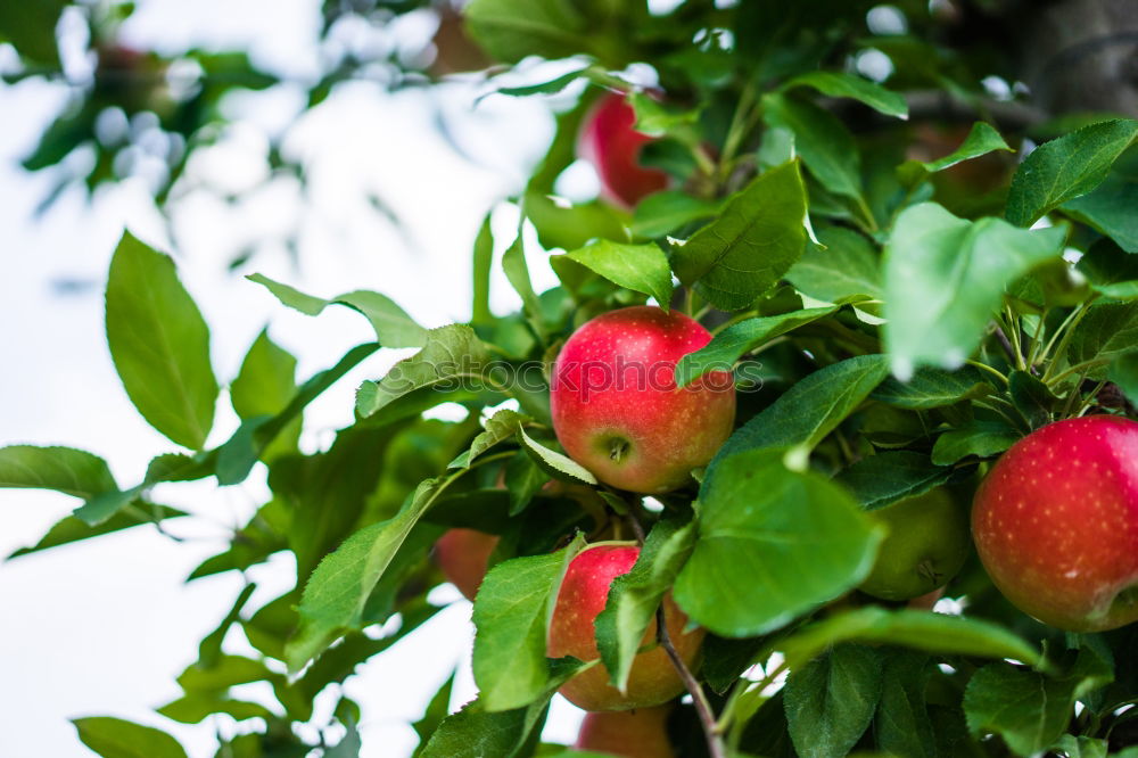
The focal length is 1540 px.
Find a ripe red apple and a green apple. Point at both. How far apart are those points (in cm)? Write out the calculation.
Ripe red apple: pixel (638, 400), depth ~ 63.1 cm
Green apple: pixel (918, 546), depth ~ 63.5 cm
Offset in the image plane ~ 13.1 cm
Depth offset = 63.5 - 63.1 = 0.4 cm
Straight-line distance = sqrt(offset in the image plane**2 + depth offset**2) = sqrt(13.1**2 + 0.4**2) = 13.1 cm
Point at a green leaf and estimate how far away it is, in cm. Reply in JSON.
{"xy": [908, 635], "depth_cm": 50.7}
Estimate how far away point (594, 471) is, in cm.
65.5
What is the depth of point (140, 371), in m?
0.79
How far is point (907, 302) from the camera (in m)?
0.49
